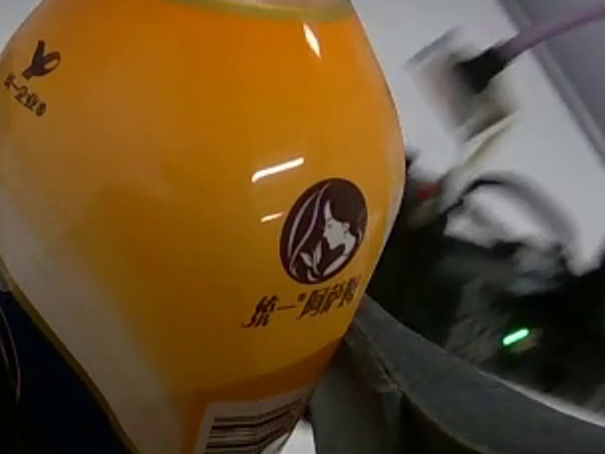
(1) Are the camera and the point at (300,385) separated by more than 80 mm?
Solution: Yes.
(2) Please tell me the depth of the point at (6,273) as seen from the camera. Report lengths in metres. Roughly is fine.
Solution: Close to 0.10 m.
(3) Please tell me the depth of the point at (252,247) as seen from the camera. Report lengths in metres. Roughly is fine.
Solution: I'd estimate 0.09 m.
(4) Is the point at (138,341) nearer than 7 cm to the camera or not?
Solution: No.
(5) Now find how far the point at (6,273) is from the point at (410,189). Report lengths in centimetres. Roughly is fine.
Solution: About 23 cm, straight-line.
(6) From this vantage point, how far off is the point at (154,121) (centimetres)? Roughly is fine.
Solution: The point at (154,121) sits about 8 cm away.
